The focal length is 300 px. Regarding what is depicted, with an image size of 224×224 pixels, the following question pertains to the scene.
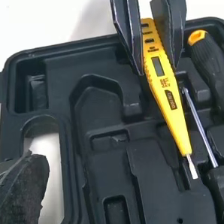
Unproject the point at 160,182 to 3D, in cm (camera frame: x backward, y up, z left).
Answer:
(-17.6, -4.3, -2.9)

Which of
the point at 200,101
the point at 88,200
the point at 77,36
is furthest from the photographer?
the point at 77,36

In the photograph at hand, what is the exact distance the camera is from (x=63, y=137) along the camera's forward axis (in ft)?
0.648

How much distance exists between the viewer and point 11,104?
21.9 cm

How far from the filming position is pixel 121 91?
0.737 ft

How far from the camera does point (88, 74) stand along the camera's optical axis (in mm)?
237

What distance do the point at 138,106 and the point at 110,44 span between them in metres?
0.067

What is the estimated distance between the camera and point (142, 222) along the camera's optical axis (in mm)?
167

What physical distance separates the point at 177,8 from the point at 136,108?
73mm

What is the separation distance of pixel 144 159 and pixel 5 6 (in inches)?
10.41

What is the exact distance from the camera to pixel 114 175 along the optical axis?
192 millimetres

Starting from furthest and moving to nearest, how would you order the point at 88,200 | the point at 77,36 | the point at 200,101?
the point at 77,36, the point at 200,101, the point at 88,200

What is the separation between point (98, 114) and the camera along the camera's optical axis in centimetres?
22.5

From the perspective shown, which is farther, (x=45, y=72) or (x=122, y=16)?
(x=45, y=72)

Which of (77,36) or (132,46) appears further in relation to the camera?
(77,36)

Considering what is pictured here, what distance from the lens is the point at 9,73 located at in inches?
9.35

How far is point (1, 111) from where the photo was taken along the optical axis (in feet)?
0.701

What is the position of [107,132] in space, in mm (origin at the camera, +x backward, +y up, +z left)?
(-214, -15, 3)

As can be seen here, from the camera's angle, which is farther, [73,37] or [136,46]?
[73,37]

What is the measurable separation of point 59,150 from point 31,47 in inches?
5.12

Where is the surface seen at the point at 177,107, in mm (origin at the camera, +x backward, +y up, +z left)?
(-189, 3, -42)

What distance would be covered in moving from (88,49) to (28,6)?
5.37 inches

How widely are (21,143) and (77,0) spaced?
0.672 feet
